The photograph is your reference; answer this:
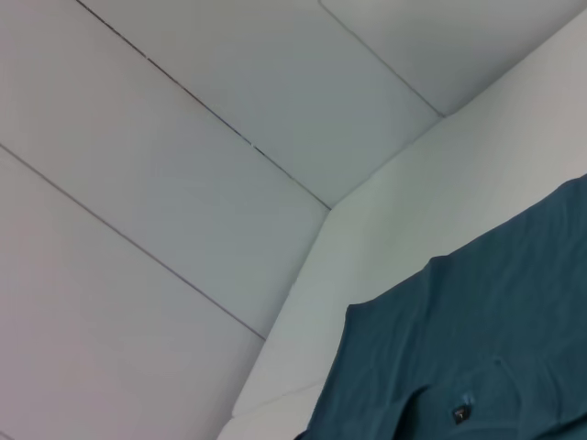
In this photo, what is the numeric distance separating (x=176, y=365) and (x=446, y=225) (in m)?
0.593

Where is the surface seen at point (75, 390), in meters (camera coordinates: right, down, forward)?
(-0.385, 0.289, 0.968)

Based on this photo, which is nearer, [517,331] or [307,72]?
[517,331]

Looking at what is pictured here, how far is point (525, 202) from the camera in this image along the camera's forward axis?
64.1 centimetres

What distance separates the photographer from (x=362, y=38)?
41.61 inches

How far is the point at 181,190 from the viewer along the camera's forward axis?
1211 mm

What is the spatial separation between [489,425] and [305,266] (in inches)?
32.39

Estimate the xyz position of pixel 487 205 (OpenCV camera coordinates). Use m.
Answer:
(0.240, -0.022, 0.711)

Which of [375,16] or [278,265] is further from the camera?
[278,265]

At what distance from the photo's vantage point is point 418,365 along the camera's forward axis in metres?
0.593

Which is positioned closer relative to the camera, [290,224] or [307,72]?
[307,72]

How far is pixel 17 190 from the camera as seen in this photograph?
1.037 meters

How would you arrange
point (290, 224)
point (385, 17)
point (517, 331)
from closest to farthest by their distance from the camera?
point (517, 331), point (385, 17), point (290, 224)

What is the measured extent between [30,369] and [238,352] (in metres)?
0.381

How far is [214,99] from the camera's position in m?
1.281

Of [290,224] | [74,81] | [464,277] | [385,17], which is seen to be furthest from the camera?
[290,224]

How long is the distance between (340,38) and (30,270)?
2.340 feet

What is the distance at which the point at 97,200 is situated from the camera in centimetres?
110.9

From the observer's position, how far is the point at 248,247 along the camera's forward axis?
124.7 centimetres

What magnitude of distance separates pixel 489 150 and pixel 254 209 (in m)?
0.610

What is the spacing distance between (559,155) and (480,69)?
1.379 feet

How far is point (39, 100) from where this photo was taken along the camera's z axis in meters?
1.110

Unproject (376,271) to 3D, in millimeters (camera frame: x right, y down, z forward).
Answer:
(122, 77, 876)
